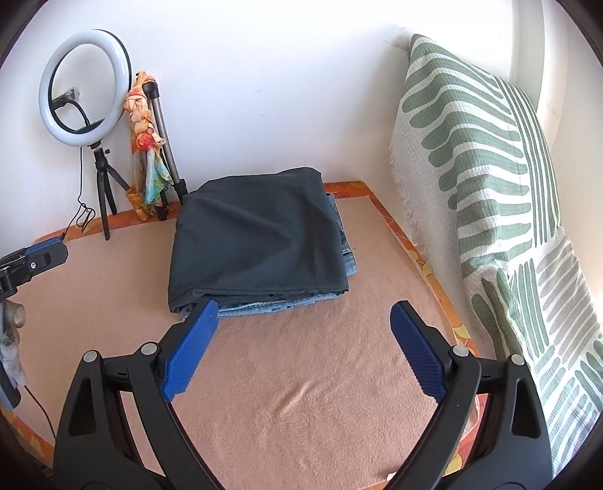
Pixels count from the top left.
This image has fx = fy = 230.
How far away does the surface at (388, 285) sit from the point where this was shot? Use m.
Somewhere near 0.348 m.
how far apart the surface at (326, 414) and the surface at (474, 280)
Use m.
Around 0.317 m.
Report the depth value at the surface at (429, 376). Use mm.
It's roughly 67 mm from the lens.
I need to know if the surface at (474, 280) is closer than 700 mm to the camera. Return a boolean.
true
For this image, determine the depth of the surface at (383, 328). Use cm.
Somewhere near 29.3 cm.
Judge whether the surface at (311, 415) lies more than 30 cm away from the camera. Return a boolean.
false
